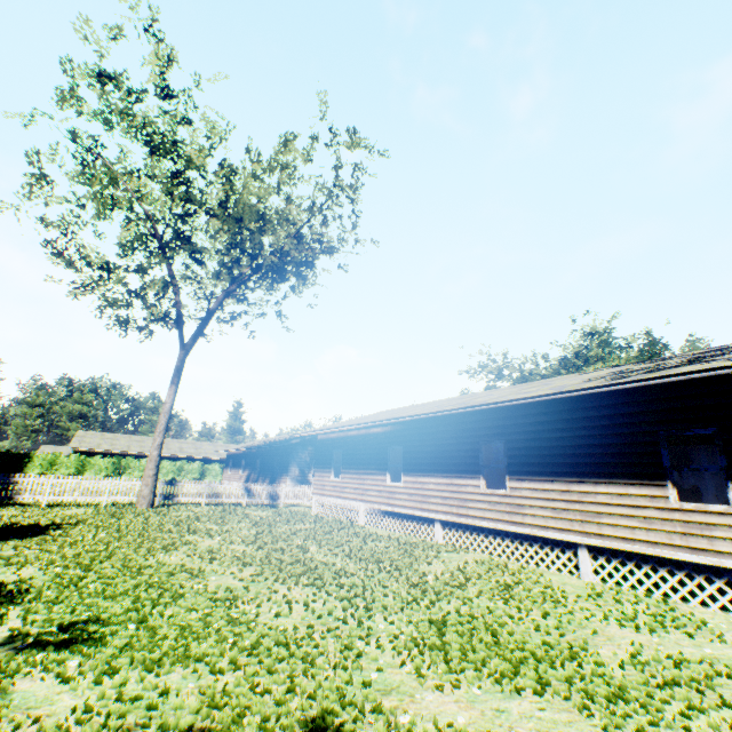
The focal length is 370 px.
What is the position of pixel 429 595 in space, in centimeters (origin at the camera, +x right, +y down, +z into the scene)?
(121, 438, 699)

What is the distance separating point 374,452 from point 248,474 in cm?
2456

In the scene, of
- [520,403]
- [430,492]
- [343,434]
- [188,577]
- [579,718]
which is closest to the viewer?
[579,718]

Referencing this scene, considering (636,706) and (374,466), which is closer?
(636,706)

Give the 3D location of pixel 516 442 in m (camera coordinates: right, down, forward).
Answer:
(4.57, 2.31, 11.12)

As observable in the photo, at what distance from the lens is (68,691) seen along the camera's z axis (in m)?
3.59

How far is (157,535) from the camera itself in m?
11.6

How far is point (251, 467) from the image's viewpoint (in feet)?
121

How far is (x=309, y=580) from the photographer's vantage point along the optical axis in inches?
298

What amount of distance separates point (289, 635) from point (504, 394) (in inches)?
403

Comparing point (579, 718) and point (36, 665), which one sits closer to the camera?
point (579, 718)

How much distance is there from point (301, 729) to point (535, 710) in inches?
92.0

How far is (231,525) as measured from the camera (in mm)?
14641

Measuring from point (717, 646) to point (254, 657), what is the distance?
6.70 metres

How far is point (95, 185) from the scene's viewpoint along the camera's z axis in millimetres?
18297

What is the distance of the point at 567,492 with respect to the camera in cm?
959

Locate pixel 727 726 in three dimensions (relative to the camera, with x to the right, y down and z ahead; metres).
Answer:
(3.51, 3.50, 3.54)

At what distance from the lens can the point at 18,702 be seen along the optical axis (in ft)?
11.1

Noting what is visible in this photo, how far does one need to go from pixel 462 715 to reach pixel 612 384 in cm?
701

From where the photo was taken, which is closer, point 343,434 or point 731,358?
point 731,358

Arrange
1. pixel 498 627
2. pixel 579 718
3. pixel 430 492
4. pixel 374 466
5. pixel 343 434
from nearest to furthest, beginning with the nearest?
pixel 579 718 < pixel 498 627 < pixel 430 492 < pixel 374 466 < pixel 343 434

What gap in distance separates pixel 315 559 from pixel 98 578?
4.58 metres

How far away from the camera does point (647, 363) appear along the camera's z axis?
459 inches
